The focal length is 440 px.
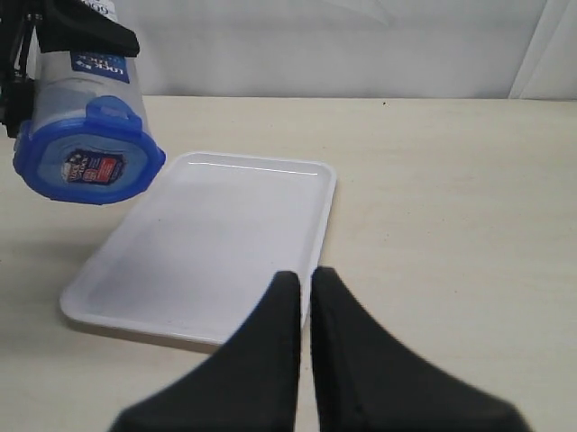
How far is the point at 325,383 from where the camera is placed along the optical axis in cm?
8.7

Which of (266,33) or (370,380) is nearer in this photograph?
(370,380)

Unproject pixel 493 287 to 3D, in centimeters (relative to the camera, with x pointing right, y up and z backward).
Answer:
(17.1, -7.4, -37.3)

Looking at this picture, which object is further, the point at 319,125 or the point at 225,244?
the point at 319,125

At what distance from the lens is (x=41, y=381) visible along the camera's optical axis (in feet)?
0.99

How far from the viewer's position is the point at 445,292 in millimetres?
368

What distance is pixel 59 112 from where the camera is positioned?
235mm

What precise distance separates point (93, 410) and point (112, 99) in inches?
7.73

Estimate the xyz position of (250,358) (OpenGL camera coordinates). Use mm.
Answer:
(-6, -26, -72)

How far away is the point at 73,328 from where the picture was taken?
0.34 meters

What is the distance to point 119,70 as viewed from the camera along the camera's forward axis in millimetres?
277

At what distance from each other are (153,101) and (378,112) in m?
0.34

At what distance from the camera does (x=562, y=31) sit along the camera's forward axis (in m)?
0.63

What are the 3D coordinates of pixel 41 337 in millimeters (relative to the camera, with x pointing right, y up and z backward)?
(-182, -103, -332)

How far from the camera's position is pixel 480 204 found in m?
0.47

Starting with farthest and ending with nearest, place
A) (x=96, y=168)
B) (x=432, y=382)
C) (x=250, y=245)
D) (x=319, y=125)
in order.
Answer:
(x=319, y=125)
(x=250, y=245)
(x=96, y=168)
(x=432, y=382)

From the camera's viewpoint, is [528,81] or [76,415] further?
[528,81]

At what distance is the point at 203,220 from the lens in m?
0.45

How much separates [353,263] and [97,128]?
244 millimetres

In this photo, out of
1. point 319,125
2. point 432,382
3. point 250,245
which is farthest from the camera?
point 319,125

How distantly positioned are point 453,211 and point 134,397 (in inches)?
13.32

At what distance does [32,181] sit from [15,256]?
200mm

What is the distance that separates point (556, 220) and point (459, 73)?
1.036ft
